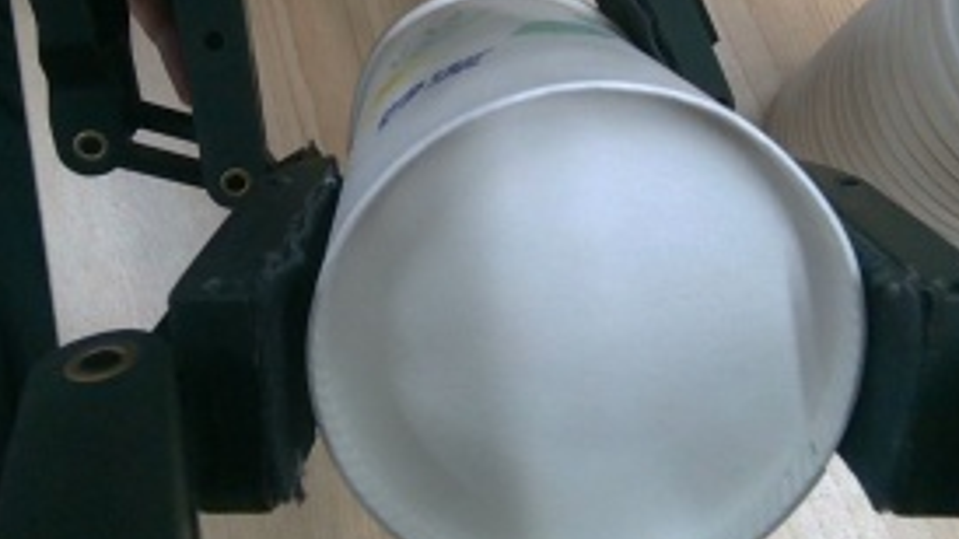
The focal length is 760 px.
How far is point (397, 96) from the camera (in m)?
0.09
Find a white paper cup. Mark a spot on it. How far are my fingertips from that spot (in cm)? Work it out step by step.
Where the fingertips would meet: at (545, 211), depth: about 11.2 cm
White paper cup: at (586, 313), depth: about 7.3 cm
Ahead = object depth - fingertip depth = 7.3 - 11.2 = -3.9 cm
Right of the fingertips: about 0.1 cm
Down from the fingertips: about 0.8 cm
Total distance = sqrt(ahead^2 + right^2 + down^2) = sqrt((-3.9)^2 + 0.1^2 + 0.8^2) = 4.0 cm
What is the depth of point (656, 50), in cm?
13.5
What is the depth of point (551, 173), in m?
0.07
